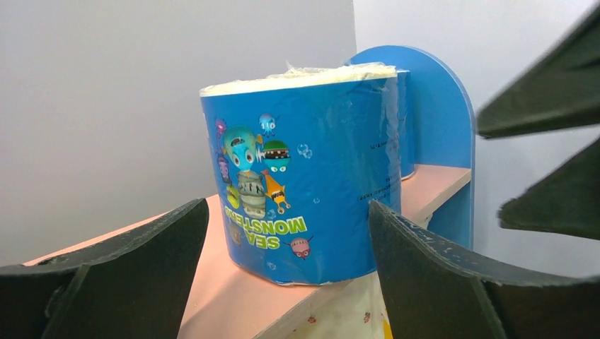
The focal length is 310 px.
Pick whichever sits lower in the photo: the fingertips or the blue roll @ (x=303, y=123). the fingertips
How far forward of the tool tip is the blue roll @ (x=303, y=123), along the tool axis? 0.7 inches
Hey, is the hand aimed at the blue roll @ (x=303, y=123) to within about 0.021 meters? no
